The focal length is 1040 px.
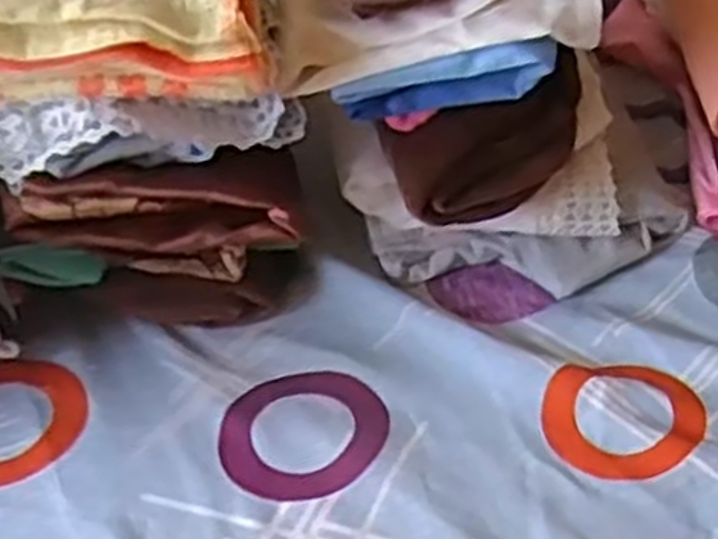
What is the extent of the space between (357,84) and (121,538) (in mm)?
275

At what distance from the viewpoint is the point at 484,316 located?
2.179 ft

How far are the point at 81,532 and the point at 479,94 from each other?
0.322 m

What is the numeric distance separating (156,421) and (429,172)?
0.702ft

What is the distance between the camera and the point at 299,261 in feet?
2.283

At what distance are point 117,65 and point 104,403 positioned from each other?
213mm

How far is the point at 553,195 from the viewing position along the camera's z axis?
665 millimetres

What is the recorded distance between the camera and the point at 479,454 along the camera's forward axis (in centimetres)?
59.8

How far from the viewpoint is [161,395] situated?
0.653 meters

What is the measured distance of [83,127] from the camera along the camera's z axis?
550 millimetres

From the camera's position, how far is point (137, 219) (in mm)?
602

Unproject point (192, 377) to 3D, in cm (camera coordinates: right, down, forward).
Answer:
(-9.5, 6.6, 65.9)

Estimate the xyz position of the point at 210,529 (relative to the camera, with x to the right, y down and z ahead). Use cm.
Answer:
(-7.8, 14.3, 59.1)

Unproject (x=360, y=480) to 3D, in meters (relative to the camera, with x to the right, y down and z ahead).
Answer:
(0.003, 0.119, 0.596)

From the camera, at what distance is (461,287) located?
26.87 inches

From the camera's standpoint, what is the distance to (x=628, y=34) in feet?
2.575
